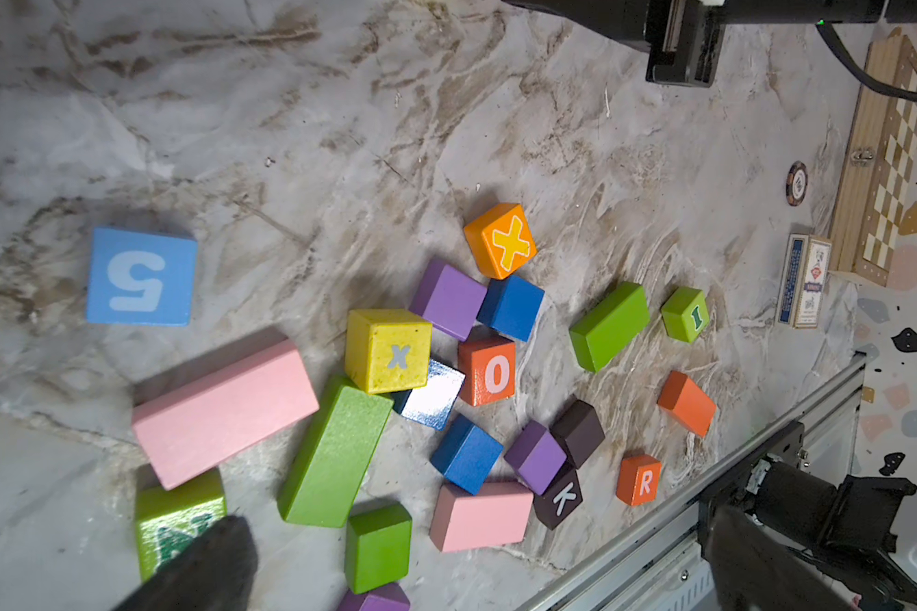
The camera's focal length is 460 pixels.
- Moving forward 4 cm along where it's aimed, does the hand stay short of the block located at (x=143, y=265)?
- Yes
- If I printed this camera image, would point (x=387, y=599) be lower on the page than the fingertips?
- Yes
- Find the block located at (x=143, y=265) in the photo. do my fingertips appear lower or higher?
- Lower
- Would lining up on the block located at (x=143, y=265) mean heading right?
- No
